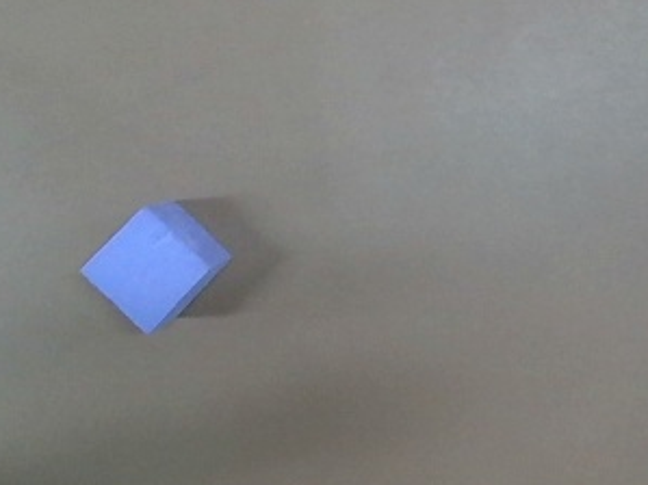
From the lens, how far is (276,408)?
0.614 meters

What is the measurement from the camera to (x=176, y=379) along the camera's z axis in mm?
622

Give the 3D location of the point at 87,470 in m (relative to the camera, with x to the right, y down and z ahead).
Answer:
(-0.164, 0.161, 0.636)

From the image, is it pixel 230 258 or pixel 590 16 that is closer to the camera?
pixel 590 16

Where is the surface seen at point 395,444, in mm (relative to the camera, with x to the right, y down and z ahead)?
(52, 144, 606)

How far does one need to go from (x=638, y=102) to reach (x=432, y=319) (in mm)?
212

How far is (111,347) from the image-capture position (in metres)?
0.626

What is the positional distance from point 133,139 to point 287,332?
17.2 centimetres

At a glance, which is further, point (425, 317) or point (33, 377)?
point (33, 377)

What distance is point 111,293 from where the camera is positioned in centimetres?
56.1

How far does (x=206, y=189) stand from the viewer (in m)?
0.607

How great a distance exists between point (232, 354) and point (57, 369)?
0.406ft

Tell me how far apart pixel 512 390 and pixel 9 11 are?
17.32 inches

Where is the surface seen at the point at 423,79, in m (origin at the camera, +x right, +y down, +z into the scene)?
(0.070, -0.114, 0.580)

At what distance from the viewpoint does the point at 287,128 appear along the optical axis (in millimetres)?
595

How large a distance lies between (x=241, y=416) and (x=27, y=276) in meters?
0.179

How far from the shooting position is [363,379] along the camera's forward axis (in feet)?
1.983

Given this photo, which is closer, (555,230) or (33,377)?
(555,230)

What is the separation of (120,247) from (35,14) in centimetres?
18.5

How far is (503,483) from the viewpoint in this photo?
1.962ft

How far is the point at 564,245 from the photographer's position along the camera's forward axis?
577mm
